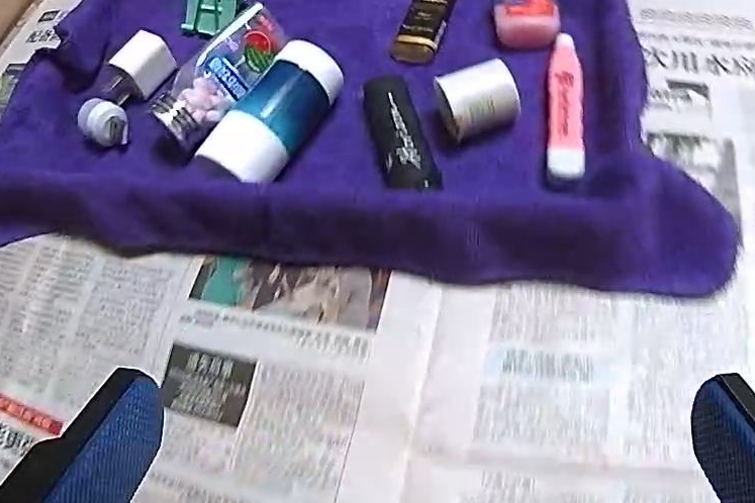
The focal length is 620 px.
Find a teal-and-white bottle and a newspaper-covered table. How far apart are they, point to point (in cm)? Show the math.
Teal-and-white bottle: pixel (275, 113), depth ≈ 26.7 cm
Newspaper-covered table: pixel (517, 469), depth ≈ 20.6 cm
Difference in the image plane ≈ 16.6 cm
Depth difference = 26.7 − 20.6 = 6.1 cm
Straight-line distance = √(difference in the image plane² + depth difference²) = √(16.6² + 6.1²) = 17.7 cm
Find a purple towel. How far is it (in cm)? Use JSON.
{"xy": [315, 206], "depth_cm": 23.7}
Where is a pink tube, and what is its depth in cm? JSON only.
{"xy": [563, 105], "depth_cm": 27.3}
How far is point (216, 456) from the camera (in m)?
0.22
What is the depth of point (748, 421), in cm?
8.8
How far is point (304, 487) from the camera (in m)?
0.21
